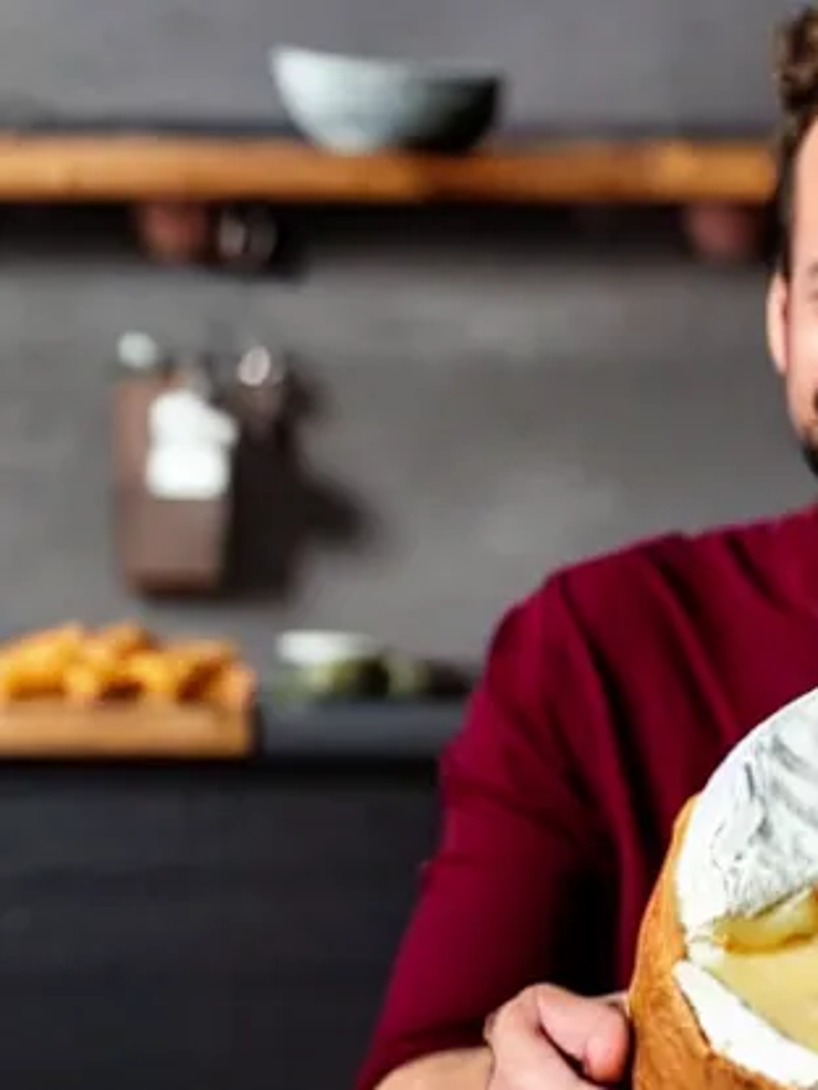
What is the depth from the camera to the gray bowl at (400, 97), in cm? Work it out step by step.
Edges: (274, 82), (497, 110)
Physical size across the view ~ 24.4 cm
Apparent size = sqrt((497 - 274)**2 + (110 - 82)**2) = 225 px
Focal length ~ 2510 px
Depth = focal length * physical size / apparent size = 2510 * 24.4 / 225 = 272.2 cm
